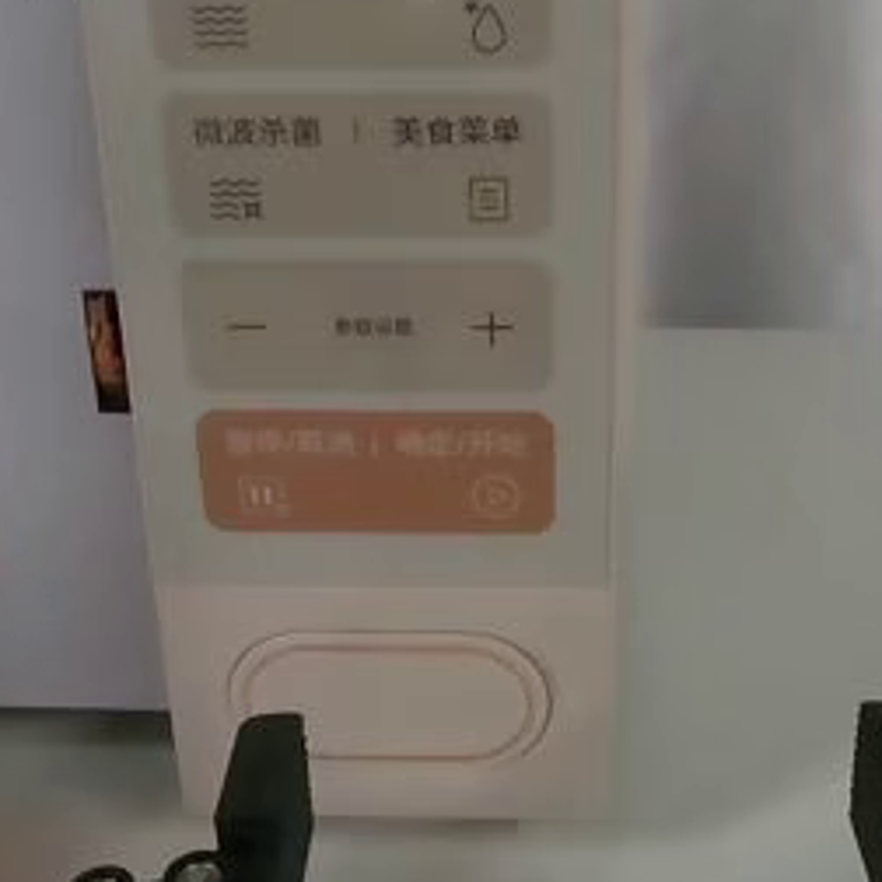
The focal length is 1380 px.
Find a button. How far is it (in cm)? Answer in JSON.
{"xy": [383, 694], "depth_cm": 24.6}
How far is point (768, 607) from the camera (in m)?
0.340
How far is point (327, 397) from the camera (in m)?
0.223
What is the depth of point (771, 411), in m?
0.432
